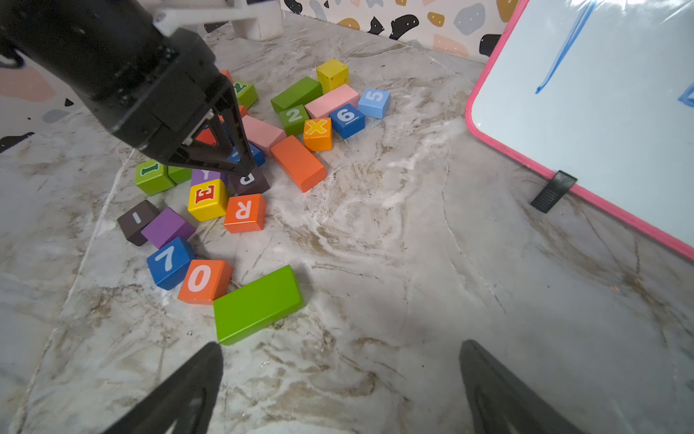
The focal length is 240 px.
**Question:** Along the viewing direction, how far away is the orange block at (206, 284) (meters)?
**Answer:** 0.18 m

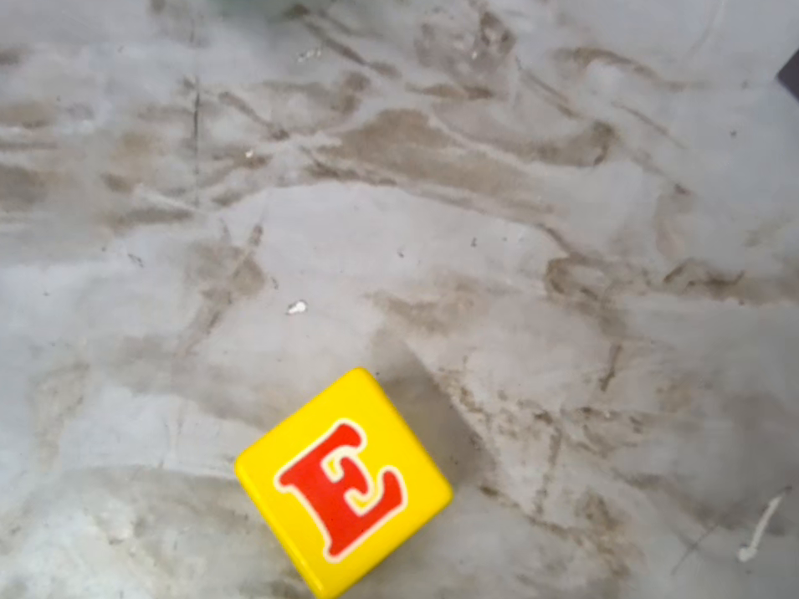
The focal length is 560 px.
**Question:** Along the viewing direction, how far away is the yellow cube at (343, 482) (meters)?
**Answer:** 0.10 m

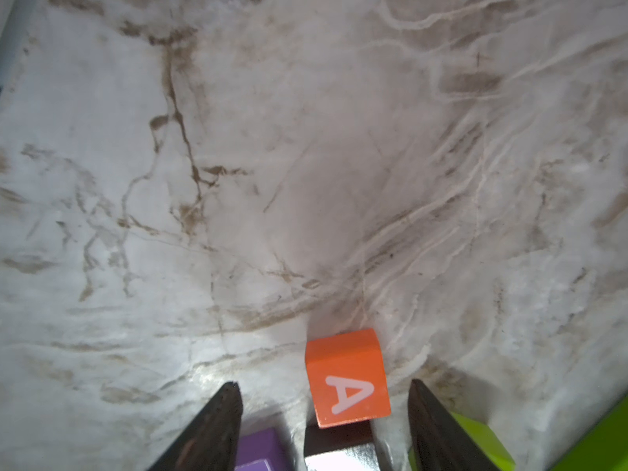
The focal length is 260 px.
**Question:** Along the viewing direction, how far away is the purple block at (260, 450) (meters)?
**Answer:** 0.12 m

